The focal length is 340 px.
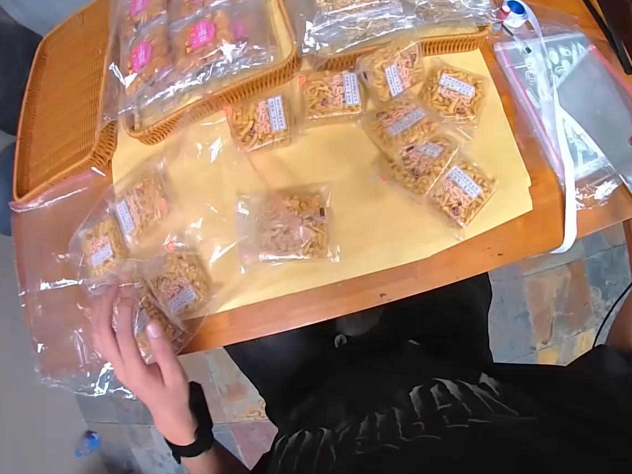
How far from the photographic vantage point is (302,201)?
0.38m

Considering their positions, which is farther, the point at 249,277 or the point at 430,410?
the point at 249,277

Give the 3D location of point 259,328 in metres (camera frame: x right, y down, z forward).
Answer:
(-0.072, 0.108, 0.396)

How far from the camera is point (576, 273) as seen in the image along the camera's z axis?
1.00 m

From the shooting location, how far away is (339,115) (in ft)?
1.23

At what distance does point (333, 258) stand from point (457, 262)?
0.15 m

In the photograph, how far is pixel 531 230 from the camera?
1.187 feet

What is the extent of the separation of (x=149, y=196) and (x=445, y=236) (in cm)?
36.8

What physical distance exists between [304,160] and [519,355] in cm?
106.6

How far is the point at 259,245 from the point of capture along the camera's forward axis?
382mm

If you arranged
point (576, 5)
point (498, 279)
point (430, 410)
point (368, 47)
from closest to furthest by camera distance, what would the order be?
point (430, 410), point (368, 47), point (576, 5), point (498, 279)

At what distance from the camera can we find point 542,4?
0.37 m

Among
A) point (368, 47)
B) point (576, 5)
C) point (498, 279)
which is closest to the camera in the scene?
point (368, 47)

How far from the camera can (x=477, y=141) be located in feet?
1.21

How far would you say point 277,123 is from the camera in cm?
37.3

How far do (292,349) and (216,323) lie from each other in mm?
179

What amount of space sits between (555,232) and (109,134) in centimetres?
62.8

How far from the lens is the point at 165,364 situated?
292 millimetres

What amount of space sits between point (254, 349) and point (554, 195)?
1.727 ft

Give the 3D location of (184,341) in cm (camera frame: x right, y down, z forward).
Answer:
(-16.9, 12.4, 38.5)

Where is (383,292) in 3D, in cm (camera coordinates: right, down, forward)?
(7.6, 6.4, 38.2)

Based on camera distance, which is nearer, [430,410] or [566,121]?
[430,410]
